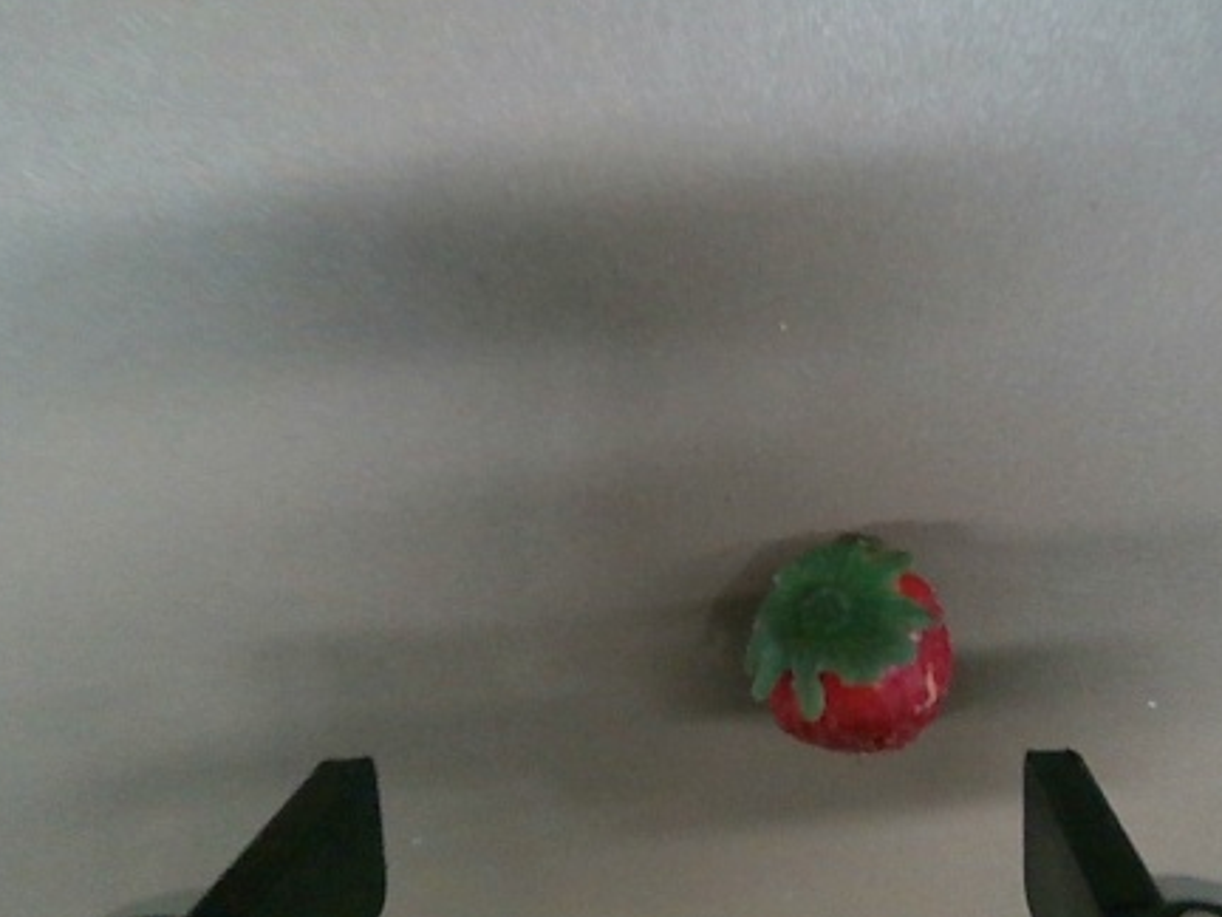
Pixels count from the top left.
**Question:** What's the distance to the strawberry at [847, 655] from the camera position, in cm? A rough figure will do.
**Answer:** 16

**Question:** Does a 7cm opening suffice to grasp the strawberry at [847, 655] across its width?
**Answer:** yep

